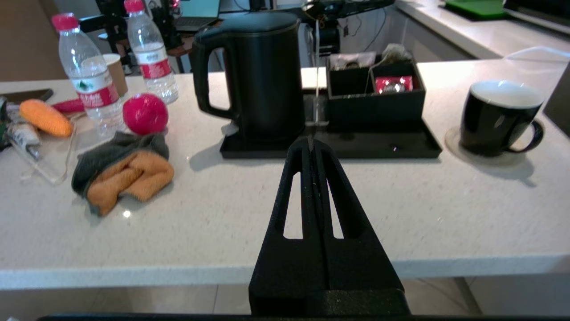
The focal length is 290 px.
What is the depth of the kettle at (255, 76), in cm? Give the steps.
Physical size ≈ 17.2 cm
Edges: (194, 81), (300, 74)
Apparent size = √((300 - 194)² + (81 - 74)²) = 106 px
Depth = focal length × physical size / apparent size = 290 × 17.2 / 106 = 47.1 cm
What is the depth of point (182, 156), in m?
0.496
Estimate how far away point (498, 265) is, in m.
0.338
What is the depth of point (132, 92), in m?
0.710
